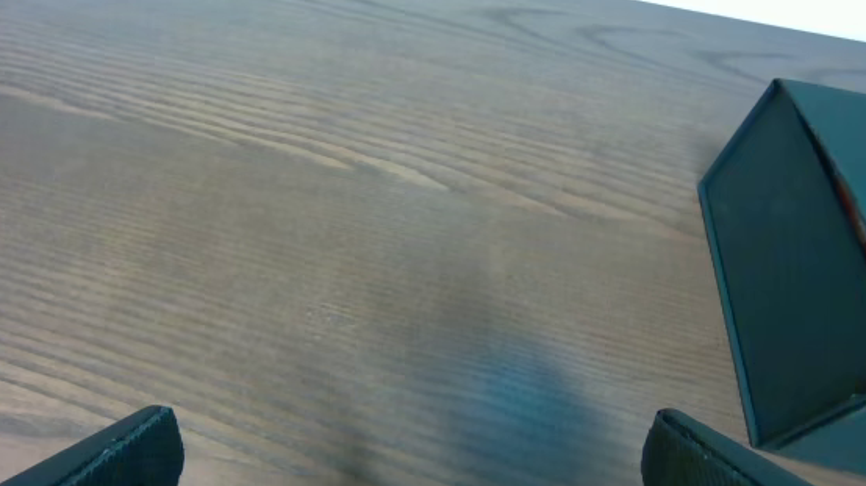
In the left-right direction, the box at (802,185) is displaced from the claw by 18.4cm right.
For the fingertips to be even with the box, the arm must advance 15.5cm.
